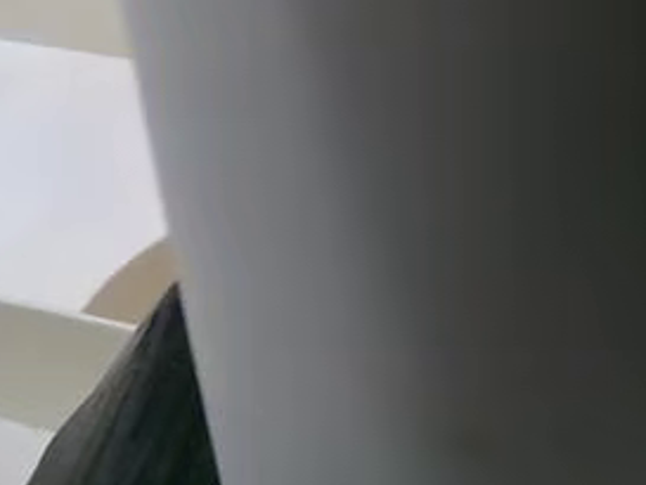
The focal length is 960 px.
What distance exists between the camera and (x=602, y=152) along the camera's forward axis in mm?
47

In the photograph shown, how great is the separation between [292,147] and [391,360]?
1.4cm

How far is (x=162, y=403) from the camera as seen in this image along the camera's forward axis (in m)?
0.069

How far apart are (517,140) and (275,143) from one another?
0.046 feet

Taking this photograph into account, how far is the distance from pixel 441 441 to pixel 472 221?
0.015 meters

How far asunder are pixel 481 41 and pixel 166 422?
3.6cm

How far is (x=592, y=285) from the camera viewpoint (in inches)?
2.01

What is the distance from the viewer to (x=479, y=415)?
0.057m

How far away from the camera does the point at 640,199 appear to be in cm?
4.8

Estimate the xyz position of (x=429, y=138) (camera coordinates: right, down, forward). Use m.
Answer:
(0.006, -0.005, 0.050)

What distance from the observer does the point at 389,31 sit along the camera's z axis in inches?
1.87

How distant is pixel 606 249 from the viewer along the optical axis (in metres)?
0.050

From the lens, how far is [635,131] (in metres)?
0.046

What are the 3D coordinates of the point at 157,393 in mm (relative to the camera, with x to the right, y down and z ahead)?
(-11, 10, 70)

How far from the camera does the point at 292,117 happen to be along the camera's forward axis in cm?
5.3

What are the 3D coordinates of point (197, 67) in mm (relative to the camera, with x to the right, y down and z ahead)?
(-7, -11, 58)
